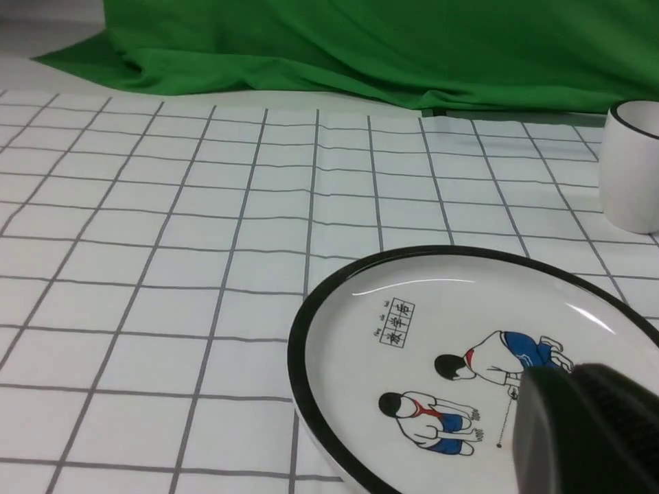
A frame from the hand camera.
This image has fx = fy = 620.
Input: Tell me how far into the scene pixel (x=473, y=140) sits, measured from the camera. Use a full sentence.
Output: The scene depth at pixel (x=473, y=140) is 54.1 centimeters.
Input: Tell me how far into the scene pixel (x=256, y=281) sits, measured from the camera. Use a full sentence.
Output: The scene depth at pixel (x=256, y=281) is 35.8 centimeters.
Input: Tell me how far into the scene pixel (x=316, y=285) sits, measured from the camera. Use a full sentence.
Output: The scene depth at pixel (x=316, y=285) is 35.9 centimeters.
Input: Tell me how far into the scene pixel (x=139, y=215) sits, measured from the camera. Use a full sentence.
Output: The scene depth at pixel (x=139, y=215) is 40.8 centimeters.
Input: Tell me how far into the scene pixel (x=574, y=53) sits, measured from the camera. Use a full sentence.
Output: The scene depth at pixel (x=574, y=53) is 59.3 centimeters.
